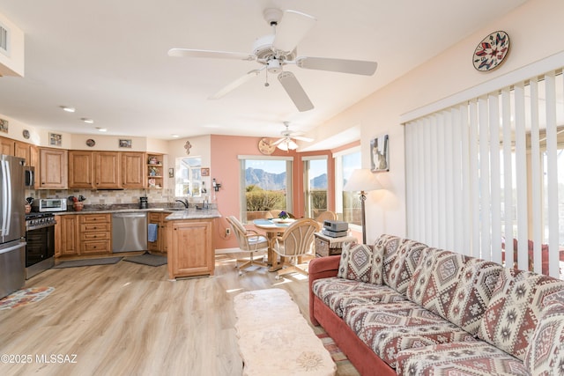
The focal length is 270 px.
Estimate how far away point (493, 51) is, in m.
1.977
